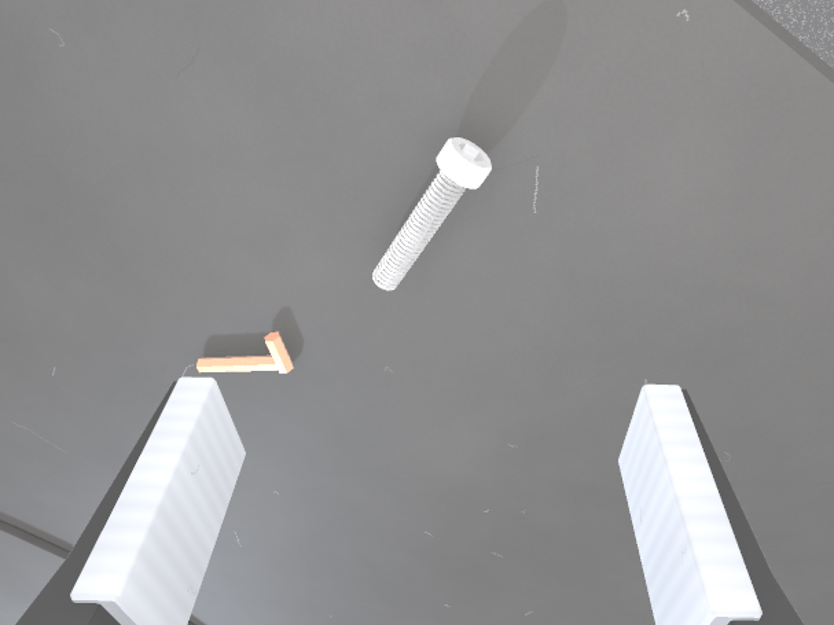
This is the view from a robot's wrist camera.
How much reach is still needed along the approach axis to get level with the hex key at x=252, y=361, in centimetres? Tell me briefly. 6.7 cm along the approach axis.
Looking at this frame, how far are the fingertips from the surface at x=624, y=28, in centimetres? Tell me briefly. Around 8.8 cm, I'd say.
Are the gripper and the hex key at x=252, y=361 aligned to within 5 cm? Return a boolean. False
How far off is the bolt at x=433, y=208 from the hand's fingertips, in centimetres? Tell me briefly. 5.9 cm away.
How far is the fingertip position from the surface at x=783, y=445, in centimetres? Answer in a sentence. That's about 13.7 cm.
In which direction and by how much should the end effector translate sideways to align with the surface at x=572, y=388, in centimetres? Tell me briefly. Just about 4.0 cm right.
